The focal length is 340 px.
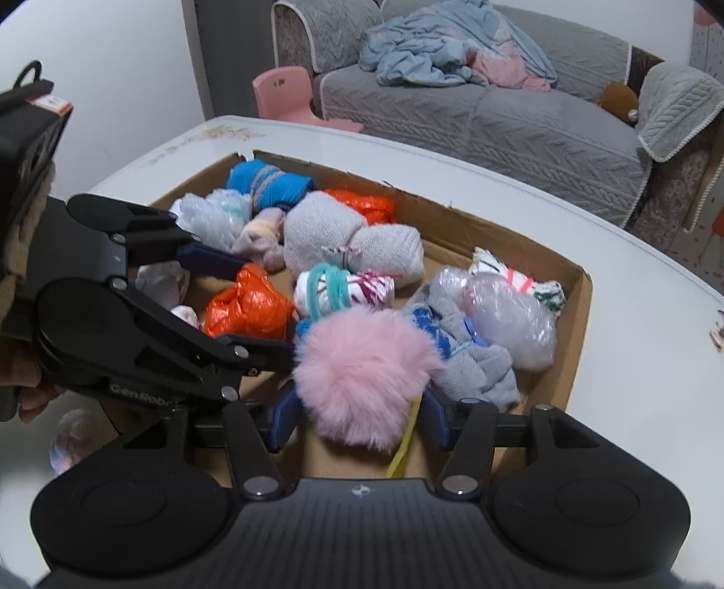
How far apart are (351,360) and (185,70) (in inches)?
61.49

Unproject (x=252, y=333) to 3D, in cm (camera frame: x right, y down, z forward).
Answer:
(-5.9, 1.3, 17.8)

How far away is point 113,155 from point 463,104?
50.57 inches

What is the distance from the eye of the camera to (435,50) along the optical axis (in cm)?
86.5

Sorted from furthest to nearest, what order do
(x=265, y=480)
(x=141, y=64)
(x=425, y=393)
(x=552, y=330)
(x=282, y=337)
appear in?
1. (x=141, y=64)
2. (x=282, y=337)
3. (x=552, y=330)
4. (x=425, y=393)
5. (x=265, y=480)

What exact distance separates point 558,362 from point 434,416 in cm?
7.7

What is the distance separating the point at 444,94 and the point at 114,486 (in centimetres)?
113.1

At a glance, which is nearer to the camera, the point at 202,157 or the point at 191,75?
the point at 202,157

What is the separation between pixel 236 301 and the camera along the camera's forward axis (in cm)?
18.1

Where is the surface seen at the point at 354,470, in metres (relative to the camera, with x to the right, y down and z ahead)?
(-0.002, 0.076, 0.148)

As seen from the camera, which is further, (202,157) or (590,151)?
(590,151)

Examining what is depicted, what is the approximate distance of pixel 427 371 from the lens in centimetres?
12.6

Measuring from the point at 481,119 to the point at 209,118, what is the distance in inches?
46.90

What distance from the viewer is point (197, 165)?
394mm

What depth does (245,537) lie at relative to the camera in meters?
0.042

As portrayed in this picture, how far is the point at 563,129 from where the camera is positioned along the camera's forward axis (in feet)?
2.365

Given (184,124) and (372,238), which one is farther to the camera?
(184,124)

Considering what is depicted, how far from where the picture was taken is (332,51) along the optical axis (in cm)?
102.7

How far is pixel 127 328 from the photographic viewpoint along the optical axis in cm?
10.3

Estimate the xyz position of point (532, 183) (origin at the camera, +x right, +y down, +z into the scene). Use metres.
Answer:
(0.524, -0.387, 0.872)

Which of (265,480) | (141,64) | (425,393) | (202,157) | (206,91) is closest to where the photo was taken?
(265,480)

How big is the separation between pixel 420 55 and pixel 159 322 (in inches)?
46.87

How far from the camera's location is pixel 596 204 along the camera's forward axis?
0.779m
